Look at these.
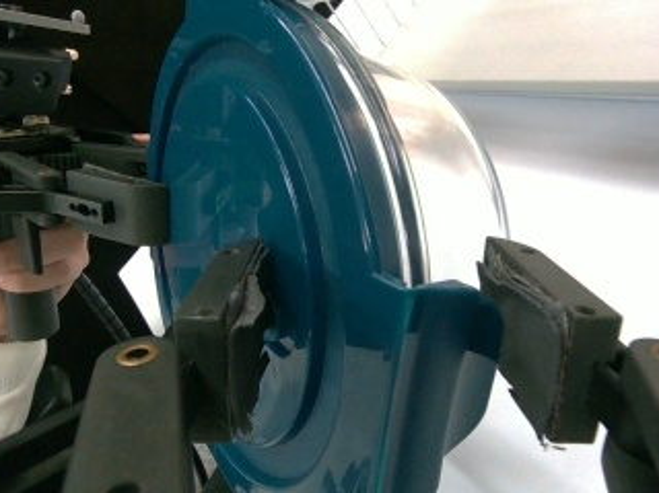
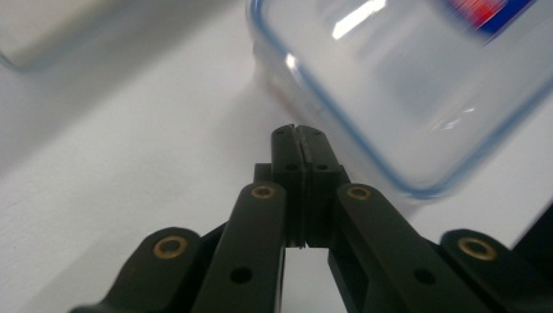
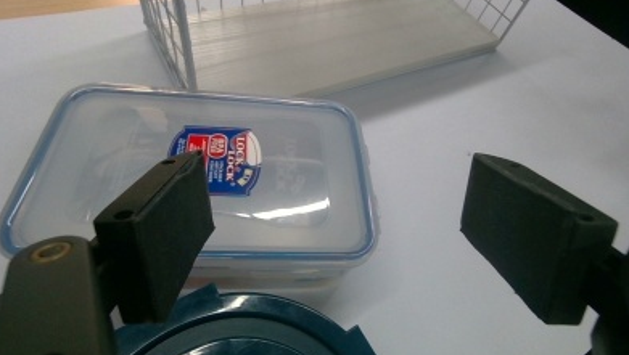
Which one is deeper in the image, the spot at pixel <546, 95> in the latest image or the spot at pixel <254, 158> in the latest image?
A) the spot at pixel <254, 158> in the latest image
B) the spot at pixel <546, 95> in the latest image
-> B) the spot at pixel <546, 95> in the latest image
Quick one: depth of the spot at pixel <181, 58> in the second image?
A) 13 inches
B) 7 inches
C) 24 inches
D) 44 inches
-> B) 7 inches
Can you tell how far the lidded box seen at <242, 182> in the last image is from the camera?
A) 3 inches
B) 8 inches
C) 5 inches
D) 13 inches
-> B) 8 inches
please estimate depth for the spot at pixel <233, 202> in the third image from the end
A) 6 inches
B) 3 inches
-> A) 6 inches
